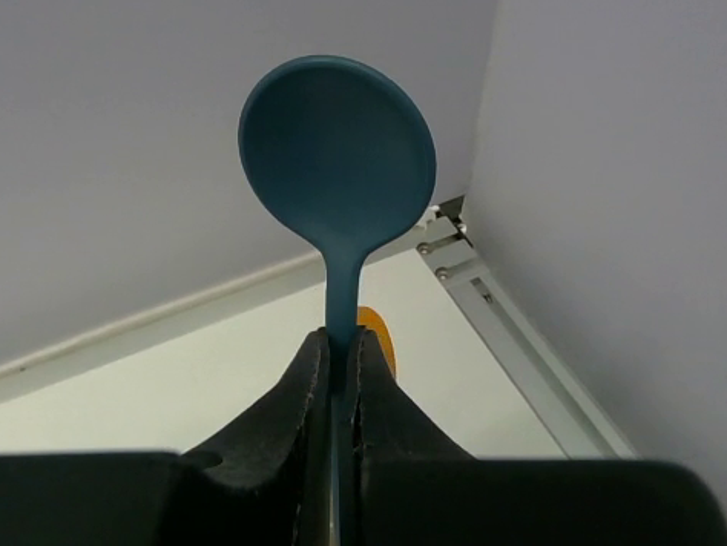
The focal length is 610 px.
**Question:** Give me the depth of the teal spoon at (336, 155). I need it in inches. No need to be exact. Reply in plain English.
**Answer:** The teal spoon at (336, 155) appears at a camera distance of 5 inches.

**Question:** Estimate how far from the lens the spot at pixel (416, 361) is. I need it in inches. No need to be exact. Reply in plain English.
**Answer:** The spot at pixel (416, 361) lies at roughly 16 inches from the camera.

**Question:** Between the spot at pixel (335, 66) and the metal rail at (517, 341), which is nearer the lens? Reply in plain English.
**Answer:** In this photo, of the metal rail at (517, 341) and the spot at pixel (335, 66), the one closer to the camera is the spot at pixel (335, 66).

